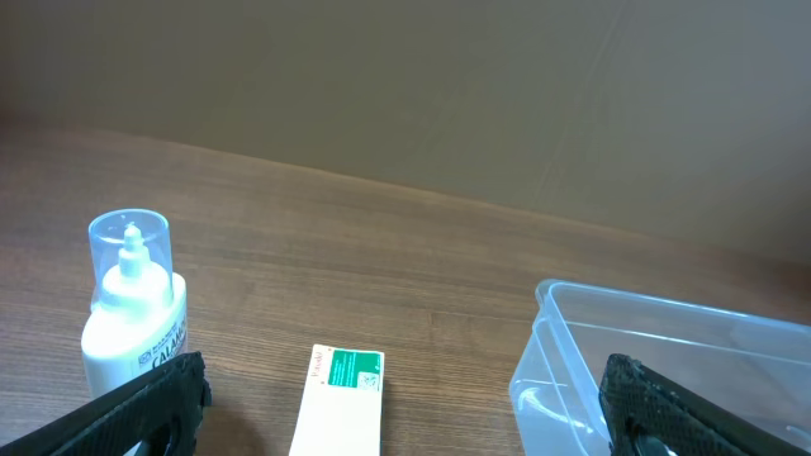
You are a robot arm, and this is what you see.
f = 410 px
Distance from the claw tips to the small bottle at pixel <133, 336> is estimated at 6 inches.
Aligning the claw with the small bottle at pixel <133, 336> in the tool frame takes 5 inches to the left and 2 inches down.
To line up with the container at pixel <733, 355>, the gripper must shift right.
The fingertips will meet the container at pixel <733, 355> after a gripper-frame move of 10 inches to the right, 6 inches down and 7 inches forward.
